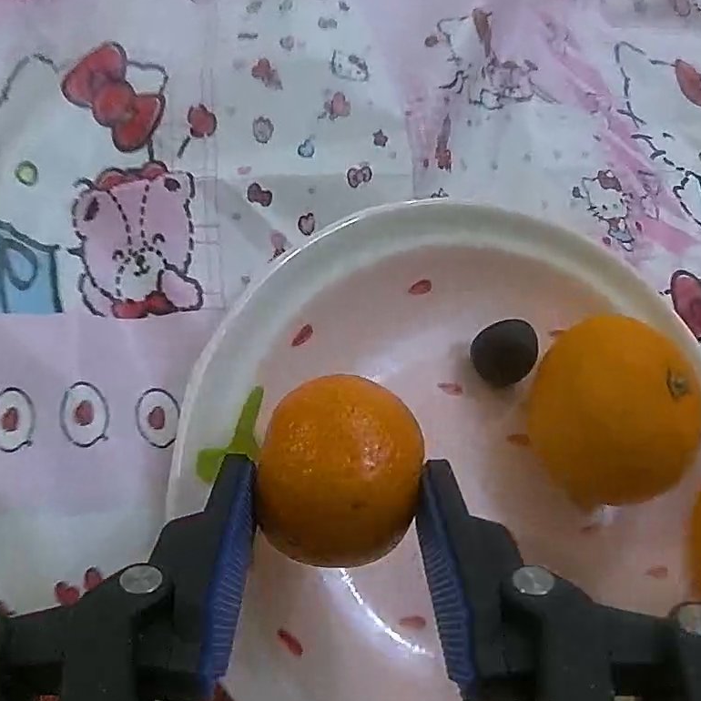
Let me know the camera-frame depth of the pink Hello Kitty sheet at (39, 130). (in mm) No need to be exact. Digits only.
182
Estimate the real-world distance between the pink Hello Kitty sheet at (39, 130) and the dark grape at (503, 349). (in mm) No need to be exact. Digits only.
187
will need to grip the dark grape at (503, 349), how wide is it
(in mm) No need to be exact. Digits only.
24
